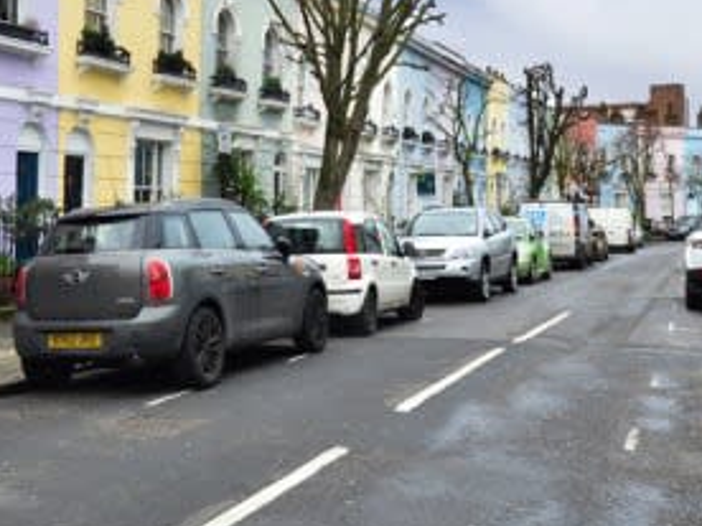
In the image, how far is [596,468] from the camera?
24.5 feet

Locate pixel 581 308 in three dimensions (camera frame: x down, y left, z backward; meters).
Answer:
(0.76, -3.89, -19.73)

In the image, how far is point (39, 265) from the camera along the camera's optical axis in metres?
9.74

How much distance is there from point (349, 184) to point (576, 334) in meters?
17.2

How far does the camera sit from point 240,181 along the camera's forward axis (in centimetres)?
2322

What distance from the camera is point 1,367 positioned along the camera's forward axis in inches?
420

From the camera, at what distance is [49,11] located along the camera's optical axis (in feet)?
56.9

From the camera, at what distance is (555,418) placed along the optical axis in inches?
362

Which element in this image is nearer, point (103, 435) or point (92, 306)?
point (103, 435)

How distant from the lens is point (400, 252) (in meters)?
16.8

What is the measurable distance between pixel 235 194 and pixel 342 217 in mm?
8360

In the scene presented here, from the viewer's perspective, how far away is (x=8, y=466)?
6.96 m

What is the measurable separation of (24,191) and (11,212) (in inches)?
57.2

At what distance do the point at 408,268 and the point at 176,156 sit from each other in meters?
6.84

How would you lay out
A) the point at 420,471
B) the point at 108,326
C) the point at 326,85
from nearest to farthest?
the point at 420,471
the point at 108,326
the point at 326,85

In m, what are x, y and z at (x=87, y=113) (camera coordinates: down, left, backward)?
(-2.60, 4.55, -18.37)

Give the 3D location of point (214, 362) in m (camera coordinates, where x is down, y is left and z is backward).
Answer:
(0.94, 1.29, -10.29)

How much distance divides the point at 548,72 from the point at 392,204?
16.2 metres

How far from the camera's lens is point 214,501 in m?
6.19

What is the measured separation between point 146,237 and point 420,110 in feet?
99.0

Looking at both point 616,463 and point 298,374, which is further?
point 298,374

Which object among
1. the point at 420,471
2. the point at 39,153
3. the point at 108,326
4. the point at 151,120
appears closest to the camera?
the point at 420,471

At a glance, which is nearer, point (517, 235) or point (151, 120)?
point (151, 120)
